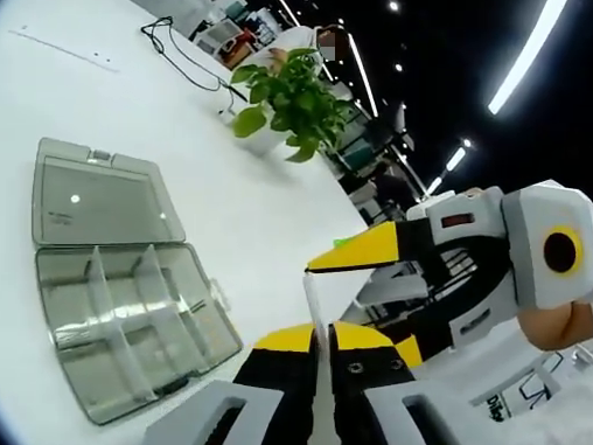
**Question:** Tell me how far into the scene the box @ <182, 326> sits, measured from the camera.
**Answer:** 20.8 centimeters

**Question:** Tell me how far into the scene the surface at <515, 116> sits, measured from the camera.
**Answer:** 197.4 centimeters

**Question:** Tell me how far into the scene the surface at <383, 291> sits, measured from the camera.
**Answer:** 126.1 centimeters

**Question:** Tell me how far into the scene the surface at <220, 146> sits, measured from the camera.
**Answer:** 51.3 centimeters

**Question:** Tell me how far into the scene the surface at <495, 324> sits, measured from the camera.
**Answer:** 10.6 centimeters

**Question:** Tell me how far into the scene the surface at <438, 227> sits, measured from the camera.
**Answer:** 11.6 centimeters

